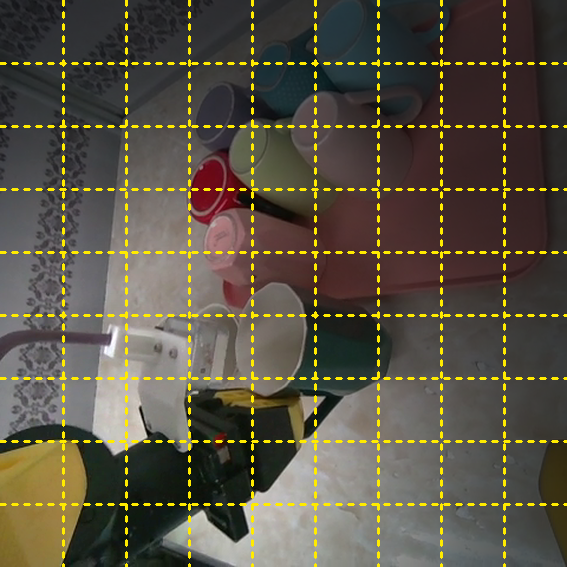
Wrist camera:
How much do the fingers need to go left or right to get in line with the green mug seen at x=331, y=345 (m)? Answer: 0.016 m to the right, roughly.
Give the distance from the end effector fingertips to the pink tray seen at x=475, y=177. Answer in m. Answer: The gap is 0.366 m.
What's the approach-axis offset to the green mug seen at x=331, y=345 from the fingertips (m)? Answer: Looks like 0.222 m.
